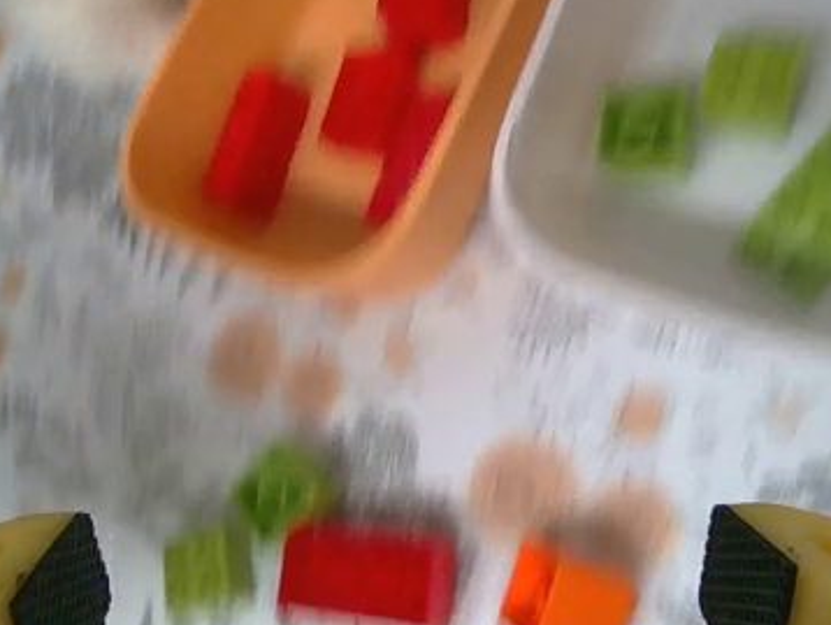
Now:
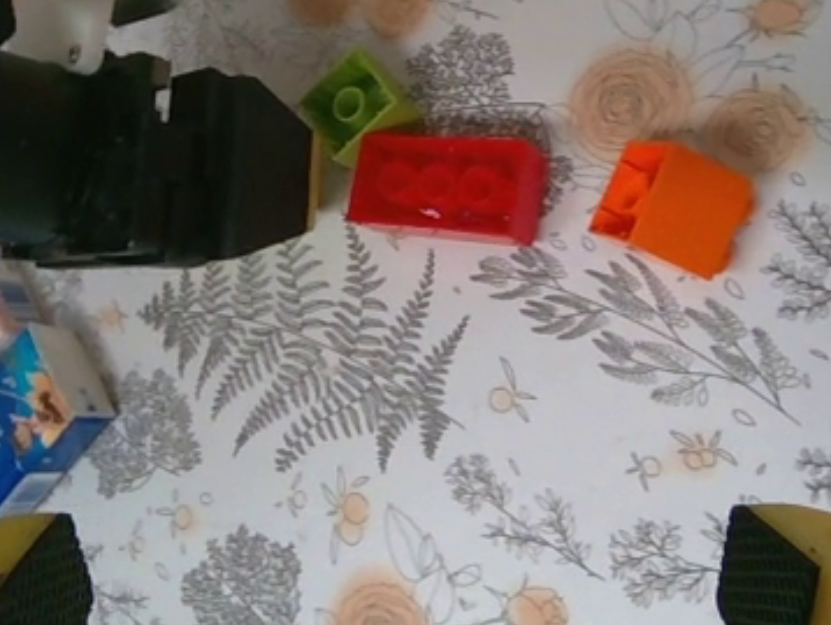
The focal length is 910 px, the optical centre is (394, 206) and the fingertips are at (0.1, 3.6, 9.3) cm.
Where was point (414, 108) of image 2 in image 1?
[331, 490]
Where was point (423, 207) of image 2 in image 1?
[346, 596]
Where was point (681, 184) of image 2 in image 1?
[572, 595]
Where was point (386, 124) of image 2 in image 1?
[306, 509]
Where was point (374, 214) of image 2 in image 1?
[301, 600]
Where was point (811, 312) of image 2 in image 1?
out of view
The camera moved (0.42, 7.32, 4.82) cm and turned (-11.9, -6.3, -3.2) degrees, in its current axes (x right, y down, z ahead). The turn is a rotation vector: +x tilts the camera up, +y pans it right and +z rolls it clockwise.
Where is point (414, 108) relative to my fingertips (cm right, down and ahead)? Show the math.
Match in image 1: (331, 490)
Lens distortion: small
Without the rotation = (331, 490) rotated by (11.9, 6.3, 3.2) degrees = (422, 291)
Disparity in y = 291 − 108 = 183 px
Pixels from centre = 291 − 206 = 85 px
Depth = (focal length × move down − pixels from centre × move ahead) / disparity = (910 × 7.32 − 85 × 4.82) / 183 = (6661.2 − 409.7) / 183 = 6251.5 / 183 = 34.2 cm
Right of the camera = (x − centre x) × depth / focal length = (414 − 394) × 34.2 / 910 = 0.8 cm
Down from the camera = (y − centre y) × depth / focal length = (108 − 206) × 34.2 / 910 = -3.7 cm
Offset = (right, down, depth) − fingertips = (0.8, -3.7, 34.2) − (0.1, 3.6, 9.3) = (0.7, -7.3, 24.9) cm
Between the fingers? no
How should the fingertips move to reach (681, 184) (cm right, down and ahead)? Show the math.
Match in image 1: (572, 595)
Lens distortion: small
Without the rotation = (572, 595) rotated by (11.9, 6.3, 3.2) degrees = (647, 405)
Disparity in y = 405 − 184 = 221 px
Pixels from centre = 405 − 206 = 199 px
Depth = (focal length × move down − pixels from centre × move ahead) / disparity = (910 × 7.32 − 199 × 4.82) / 221 = (6661.2 − 959.18) / 221 = 5702.02 / 221 = 25.8 cm
Right of the camera = (x − centre x) × depth / focal length = (681 − 394) × 25.8 / 910 = 8.1 cm
Down from the camera = (y − centre y) × depth / focal length = (184 − 206) × 25.8 / 910 = -0.6 cm
Offset = (right, down, depth) − fingertips = (8.1, -0.6, 25.8) − (0.1, 3.6, 9.3) = (8.0, -4.2, 16.5) cm
Between the fingers? no
